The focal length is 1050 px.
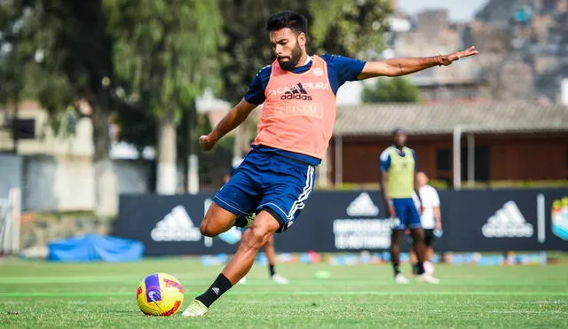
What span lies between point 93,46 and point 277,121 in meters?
27.0

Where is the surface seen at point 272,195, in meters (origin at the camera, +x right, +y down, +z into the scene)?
(-0.09, 0.24, 8.22)

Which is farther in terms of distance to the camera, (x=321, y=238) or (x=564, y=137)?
(x=564, y=137)

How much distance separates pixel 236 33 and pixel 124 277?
19099 millimetres

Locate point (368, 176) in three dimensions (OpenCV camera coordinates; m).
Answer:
(4.62, 0.68, 57.25)

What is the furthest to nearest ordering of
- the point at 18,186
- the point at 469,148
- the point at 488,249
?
the point at 469,148 → the point at 18,186 → the point at 488,249

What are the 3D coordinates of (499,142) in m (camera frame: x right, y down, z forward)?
(11.31, -1.17, 55.25)

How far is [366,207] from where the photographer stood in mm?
25172

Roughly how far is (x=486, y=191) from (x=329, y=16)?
39.1ft

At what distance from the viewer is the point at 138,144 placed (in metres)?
45.4

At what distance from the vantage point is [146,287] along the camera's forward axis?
8.37 m

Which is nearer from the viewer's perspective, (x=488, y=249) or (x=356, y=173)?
(x=488, y=249)

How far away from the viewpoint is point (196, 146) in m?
41.8

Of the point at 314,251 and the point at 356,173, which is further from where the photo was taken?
the point at 356,173

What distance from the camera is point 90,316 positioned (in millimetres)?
8570

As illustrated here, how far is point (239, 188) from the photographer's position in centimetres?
836

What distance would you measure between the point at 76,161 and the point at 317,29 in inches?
740

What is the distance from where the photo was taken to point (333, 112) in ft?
28.0

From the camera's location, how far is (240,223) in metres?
8.59

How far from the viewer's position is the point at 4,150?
4903 centimetres

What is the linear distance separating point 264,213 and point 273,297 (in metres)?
3.72

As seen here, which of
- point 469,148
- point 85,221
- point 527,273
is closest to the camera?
point 527,273

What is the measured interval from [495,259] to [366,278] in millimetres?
7768
